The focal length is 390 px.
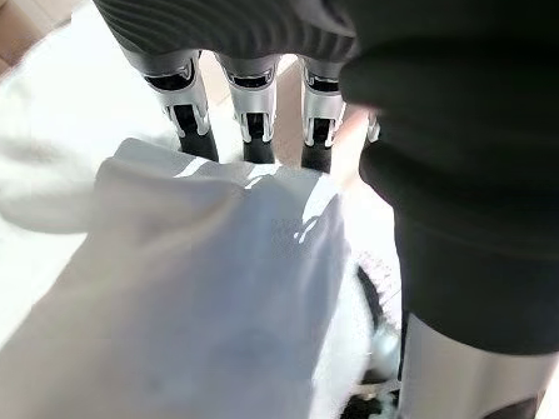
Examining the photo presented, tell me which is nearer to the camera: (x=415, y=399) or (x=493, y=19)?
(x=493, y=19)

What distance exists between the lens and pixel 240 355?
6.36 inches

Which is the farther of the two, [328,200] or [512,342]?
[328,200]

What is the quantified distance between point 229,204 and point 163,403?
0.091m

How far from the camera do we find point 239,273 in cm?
15.7

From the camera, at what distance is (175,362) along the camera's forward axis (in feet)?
0.545

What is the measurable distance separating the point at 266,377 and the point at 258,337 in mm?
17

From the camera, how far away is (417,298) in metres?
0.075

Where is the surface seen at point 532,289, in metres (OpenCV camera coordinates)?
(0.041, 0.013, 0.061)

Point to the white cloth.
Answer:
(145,352)

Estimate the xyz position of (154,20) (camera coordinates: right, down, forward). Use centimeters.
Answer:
(-2.5, -3.8, 8.5)

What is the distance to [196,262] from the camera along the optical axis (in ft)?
0.546

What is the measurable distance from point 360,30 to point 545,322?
0.055m

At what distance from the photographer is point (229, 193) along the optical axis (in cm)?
16.1

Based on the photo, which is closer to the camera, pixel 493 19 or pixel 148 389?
pixel 493 19

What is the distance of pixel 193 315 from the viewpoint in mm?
170

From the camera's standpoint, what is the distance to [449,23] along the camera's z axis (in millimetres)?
53

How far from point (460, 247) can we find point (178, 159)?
136 millimetres
